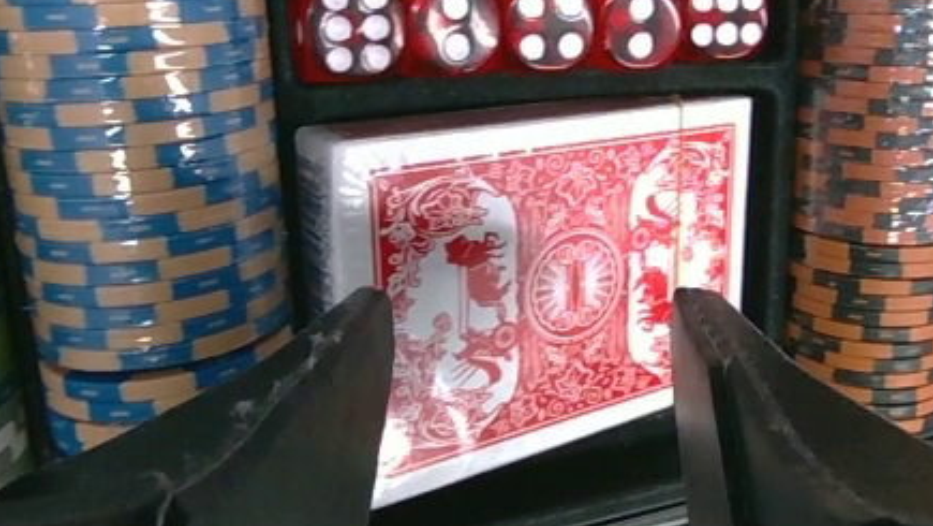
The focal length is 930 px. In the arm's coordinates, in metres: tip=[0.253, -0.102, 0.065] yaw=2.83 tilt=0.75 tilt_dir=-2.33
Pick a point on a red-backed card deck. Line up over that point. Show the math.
Red-backed card deck: pixel (530, 217)
Going straight down, the gripper lands at: (497, 273)
Error right in the image ~ 0.007 m
Error up in the image ~ 0.010 m
Image right, in the arm's axes = (cos(yaw), sin(yaw)) = (cos(2.83), sin(2.83)) = (-0.952, 0.307)
Image up, in the arm's axes = (-sin(yaw), cos(yaw)) = (-0.307, -0.952)
Move = error right * image right + error up * image up = 0.007 * (-0.952, 0.307) + 0.010 * (-0.307, -0.952) = (-0.010, -0.007) m
Goal = tip + move = (0.253, -0.102) + (-0.010, -0.007) = (0.243, -0.109) m
Distance to move = sqrt((-0.010)**2 + (-0.007)**2) = 0.012 m
Lined up before moving (within 0.02 m)? 0.012 < 0.02, so yes
